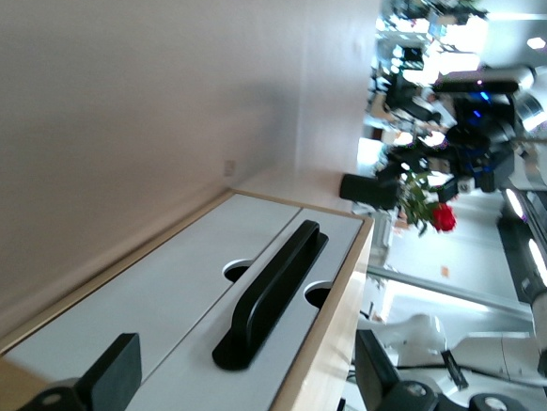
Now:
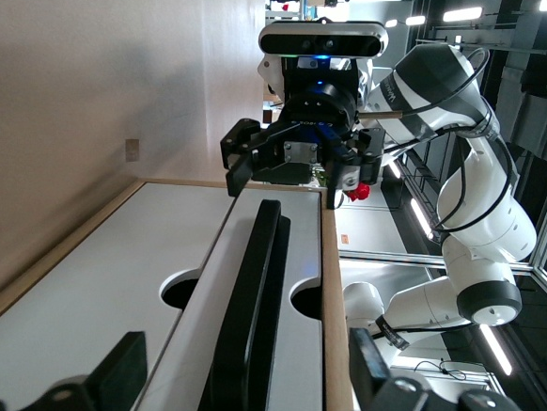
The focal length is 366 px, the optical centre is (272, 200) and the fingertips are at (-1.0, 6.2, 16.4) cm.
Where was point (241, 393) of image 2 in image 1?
[246, 330]
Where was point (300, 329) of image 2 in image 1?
[302, 311]
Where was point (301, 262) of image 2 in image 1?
[323, 269]
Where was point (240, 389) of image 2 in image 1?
[245, 328]
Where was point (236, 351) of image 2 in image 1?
[249, 306]
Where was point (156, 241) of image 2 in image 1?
[230, 237]
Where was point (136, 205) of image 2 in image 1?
[224, 209]
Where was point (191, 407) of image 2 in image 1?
[221, 334]
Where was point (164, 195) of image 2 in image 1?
[245, 204]
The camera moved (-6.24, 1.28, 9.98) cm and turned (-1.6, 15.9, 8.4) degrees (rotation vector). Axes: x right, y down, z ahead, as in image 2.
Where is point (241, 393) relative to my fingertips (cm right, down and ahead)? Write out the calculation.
Same point in image 1: (246, 330)
Lens distortion: small
Corrected for the turn = (246, 330) rotated by (1.6, -15.9, -8.4) degrees = (160, 335)
Shift in x = 160 - 241 = -81 px
Pixels from centre = 160 - 272 = -112 px
Depth = (focal length * move right - pixels from centre * move ahead) / shift = (366 * (-6.24) - (-112) * 9.98) / (-81) = (-2283.84 - (-1117.76)) / (-81) = -1166.08 / (-81) = 14.4 cm
Right of the camera = (x - centre x) * depth / focal length = (241 - 272) * 14.4 / 366 = -1.2 cm
Down from the camera = (y - centre y) * depth / focal length = (393 - 200) * 14.4 / 366 = 7.6 cm
Offset = (right, down, depth) - fingertips = (-1.2, 7.6, 14.4) - (-1.0, 6.2, 16.4) = (-0.2, 1.4, -2.0) cm
Between the fingers? maybe
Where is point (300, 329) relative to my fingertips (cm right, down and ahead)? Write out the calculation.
Same point in image 1: (302, 311)
Lens distortion: small
Corrected for the turn = (302, 311) rotated by (1.6, -15.9, -8.4) degrees = (215, 303)
Shift in x = 215 - 300 = -85 px
Pixels from centre = 215 - 272 = -57 px
Depth = (focal length * move right - pixels from centre * move ahead) / shift = (366 * (-6.24) - (-57) * 9.98) / (-85) = (-2283.84 - (-568.86)) / (-85) = -1714.98 / (-85) = 20.2 cm
Right of the camera = (x - centre x) * depth / focal length = (300 - 272) * 20.2 / 366 = 1.5 cm
Down from the camera = (y - centre y) * depth / focal length = (329 - 200) * 20.2 / 366 = 7.1 cm
Offset = (right, down, depth) - fingertips = (1.5, 7.1, 20.2) - (-1.0, 6.2, 16.4) = (2.5, 0.9, 3.8) cm
Between the fingers? no
